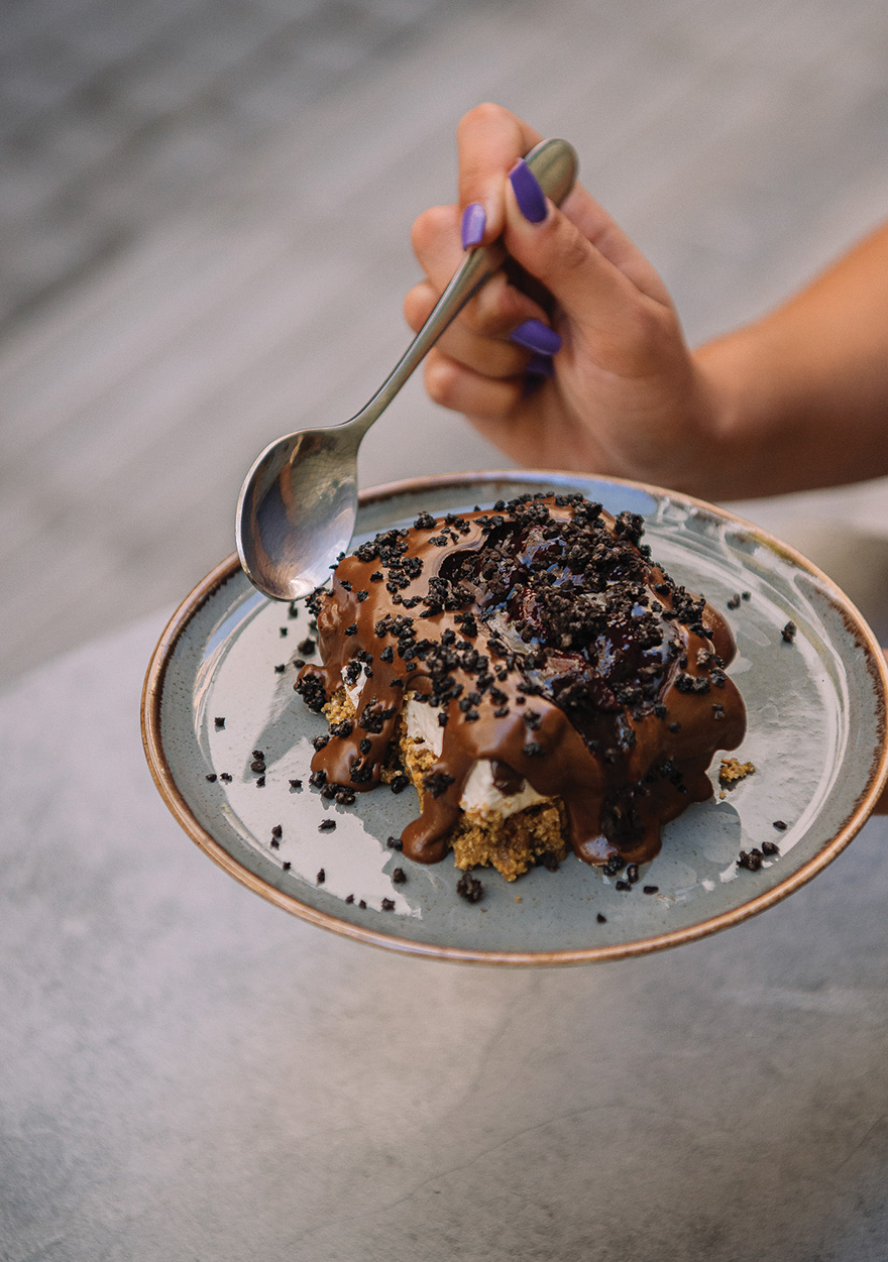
Are the camera and the metal spoon at pixel [326, 458] separated by more than 910 millimetres? Yes or no? -> No.
How far away from the viewer does the spoon handle at pixel [470, 277] sit? Roughly is fine. Spell it out. -> Four hundred eighty-four millimetres.
Is the dessert on plate at pixel [523, 684] at a shallower depth than the surface at [860, 887]? Yes or no? -> Yes.
So how far away from us is the surface at [42, 1025] in this picture? Roughly is fine. Spell it out. -> Four hundred eighty-one millimetres.
